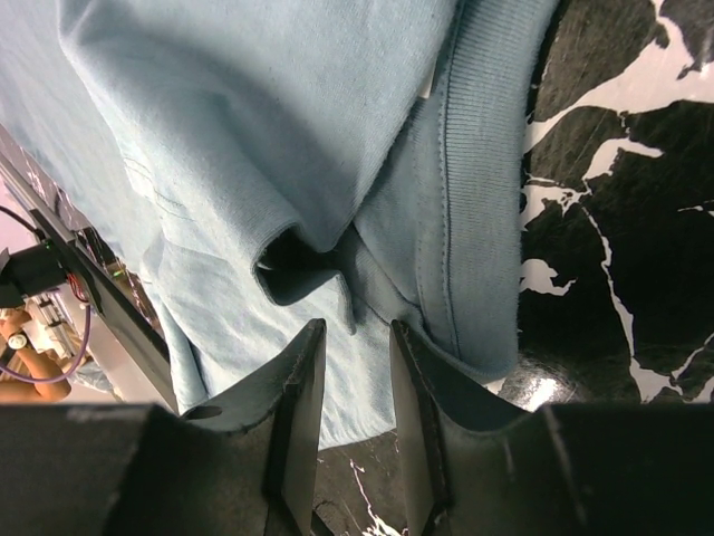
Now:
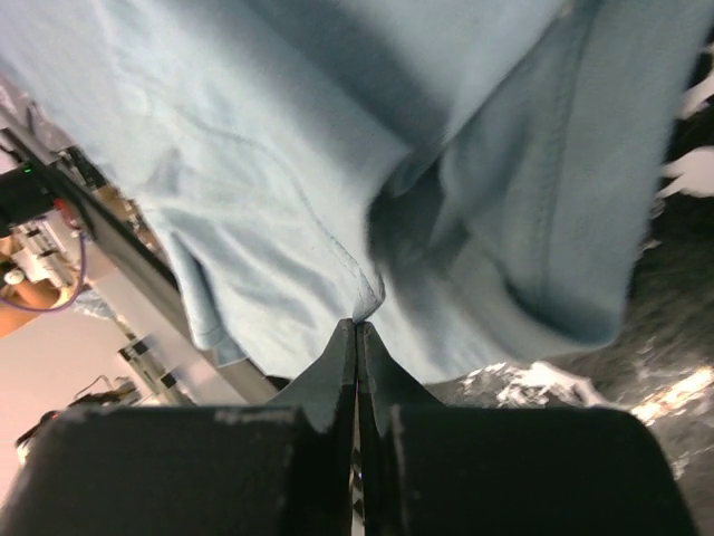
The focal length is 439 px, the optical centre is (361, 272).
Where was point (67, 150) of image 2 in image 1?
[83, 230]
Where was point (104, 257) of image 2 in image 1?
[107, 329]
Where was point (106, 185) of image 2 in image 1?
[116, 263]
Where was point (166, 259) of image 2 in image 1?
[162, 331]
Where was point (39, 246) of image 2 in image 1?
[49, 316]
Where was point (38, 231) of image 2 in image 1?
[50, 302]
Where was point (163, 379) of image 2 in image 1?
hidden
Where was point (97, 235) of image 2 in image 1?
[102, 307]
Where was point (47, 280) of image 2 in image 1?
[52, 351]
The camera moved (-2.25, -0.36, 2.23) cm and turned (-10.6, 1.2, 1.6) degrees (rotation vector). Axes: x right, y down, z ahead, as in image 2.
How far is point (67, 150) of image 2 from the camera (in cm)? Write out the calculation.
Same point in image 1: (83, 230)
Lens distortion: small
Without the rotation = (83, 230) rotated by (10.6, -1.2, -1.6) degrees = (58, 153)
Shift in x = 58 - 67 = -9 px, too small to triangulate
Estimated depth ≈ 42.3 cm
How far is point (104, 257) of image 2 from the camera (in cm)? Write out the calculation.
Same point in image 1: (107, 329)
Lens distortion: small
Without the rotation = (107, 329) rotated by (10.6, -1.2, -1.6) degrees = (97, 255)
Shift in x = 97 - 104 = -7 px, too small to triangulate
Estimated depth ≈ 62.3 cm
